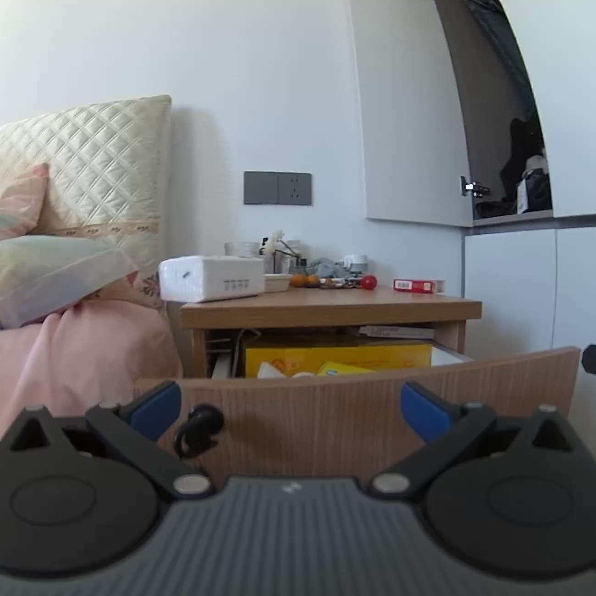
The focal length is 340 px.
**Question:** Which direction should the wall socket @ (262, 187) be pushed, toward the camera or away from the camera, so it ends up the same distance from the lens as the white tissue pack?
**Answer:** Toward the camera

**Question:** In a camera coordinate system whose z axis points into the scene, would the white tissue pack sit at a lower z than the wall socket?
**Answer:** Yes

